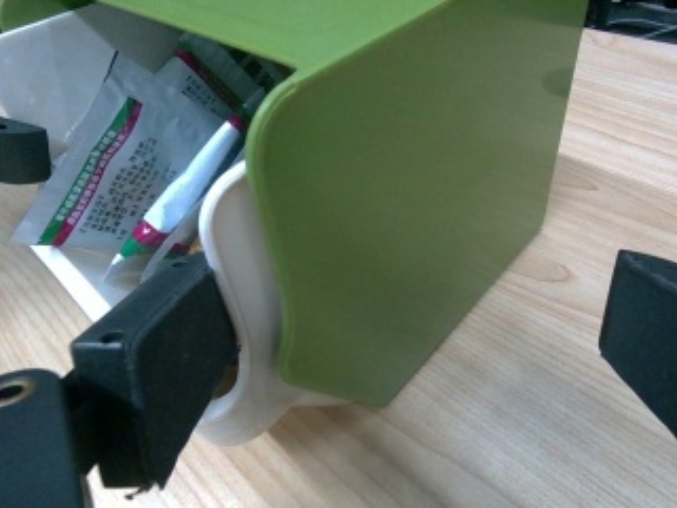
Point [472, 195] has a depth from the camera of 6 inches.
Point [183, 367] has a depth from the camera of 3 inches.
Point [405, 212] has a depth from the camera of 5 inches.
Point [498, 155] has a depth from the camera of 6 inches.
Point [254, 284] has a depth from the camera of 4 inches.
